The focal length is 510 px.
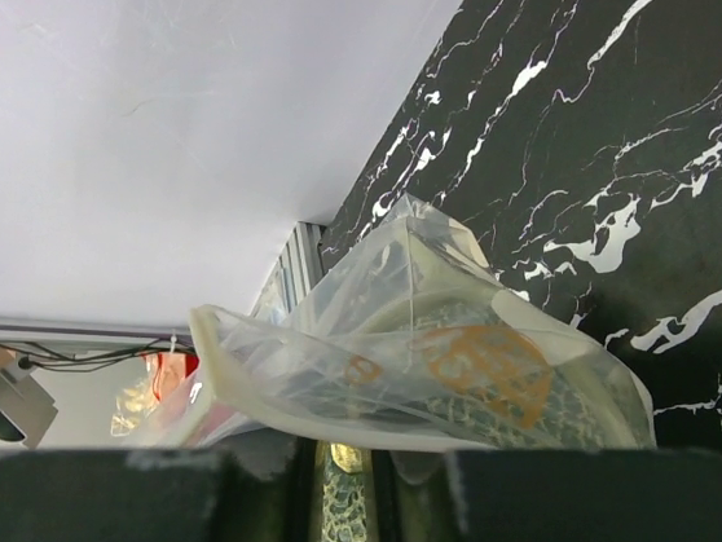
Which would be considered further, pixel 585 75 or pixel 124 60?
pixel 124 60

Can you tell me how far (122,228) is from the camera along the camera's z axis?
609 millimetres

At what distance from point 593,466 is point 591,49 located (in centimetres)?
29.6

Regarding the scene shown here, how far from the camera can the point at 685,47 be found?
9.07 inches

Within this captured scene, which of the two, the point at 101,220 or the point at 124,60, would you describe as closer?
the point at 124,60

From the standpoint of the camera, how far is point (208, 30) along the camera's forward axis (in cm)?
43.7

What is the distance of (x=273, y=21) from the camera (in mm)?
442

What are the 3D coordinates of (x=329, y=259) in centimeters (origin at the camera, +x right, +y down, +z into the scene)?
(-3.5, -1.2, 55.9)

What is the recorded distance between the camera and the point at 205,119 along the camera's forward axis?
0.51 metres

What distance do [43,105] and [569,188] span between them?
0.46 meters

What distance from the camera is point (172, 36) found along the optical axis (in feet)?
1.43

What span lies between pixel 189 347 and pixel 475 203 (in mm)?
594

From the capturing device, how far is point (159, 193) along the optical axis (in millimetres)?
576

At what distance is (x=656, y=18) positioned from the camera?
0.802 ft

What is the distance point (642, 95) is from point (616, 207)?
5.4 cm

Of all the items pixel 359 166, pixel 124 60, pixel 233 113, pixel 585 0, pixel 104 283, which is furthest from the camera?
pixel 104 283

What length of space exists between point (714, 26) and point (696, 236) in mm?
90

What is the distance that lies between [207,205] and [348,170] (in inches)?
6.84

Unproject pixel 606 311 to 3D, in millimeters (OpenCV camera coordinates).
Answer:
(120, 20, 248)

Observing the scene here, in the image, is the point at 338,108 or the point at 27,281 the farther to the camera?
the point at 27,281

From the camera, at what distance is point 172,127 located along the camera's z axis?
1.668 feet

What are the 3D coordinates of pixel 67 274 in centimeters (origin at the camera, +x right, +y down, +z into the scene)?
(-38.7, 0.5, 65.7)

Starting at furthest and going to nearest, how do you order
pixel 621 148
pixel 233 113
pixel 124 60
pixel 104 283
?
pixel 104 283
pixel 233 113
pixel 124 60
pixel 621 148
